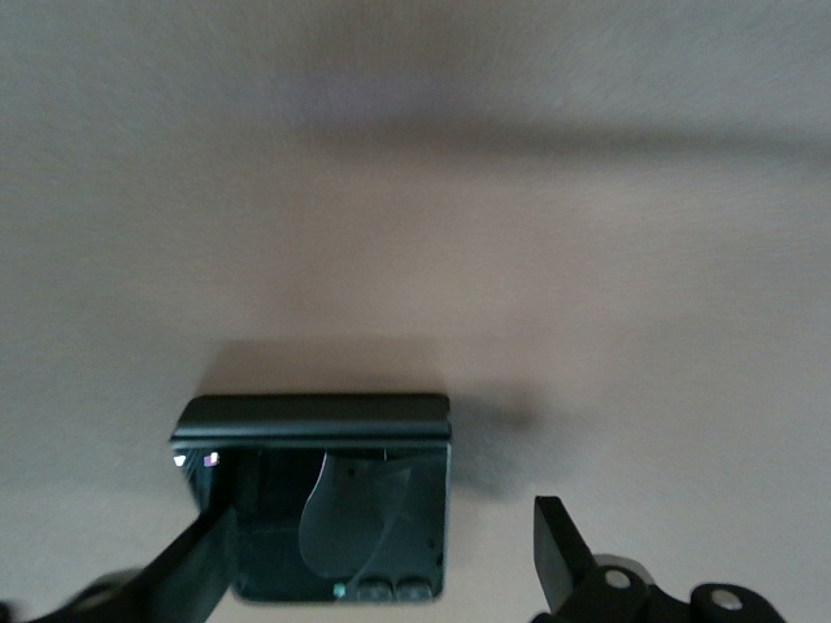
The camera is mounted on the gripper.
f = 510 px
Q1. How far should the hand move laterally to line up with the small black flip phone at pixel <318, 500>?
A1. I'd say 0.7 in left.

